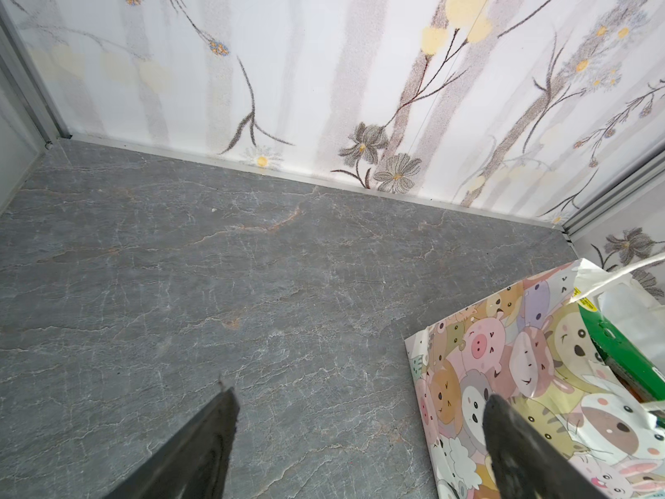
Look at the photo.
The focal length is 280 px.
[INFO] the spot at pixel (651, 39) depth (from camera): 0.416 m
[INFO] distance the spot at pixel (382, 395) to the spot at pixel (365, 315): 0.108 m
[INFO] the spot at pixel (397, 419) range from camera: 0.368 m
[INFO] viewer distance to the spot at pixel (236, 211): 0.479 m
